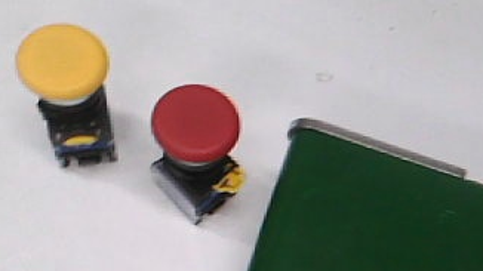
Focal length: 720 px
[request] Which way do you tap the yellow button at [61, 58], left or right in this view, to open the gap between it and the red button at [196, 125]?
[reply] left
[request] After a horizontal flip of the image, would the red button at [196, 125] sit on the left side of the yellow button at [61, 58]?
[reply] yes
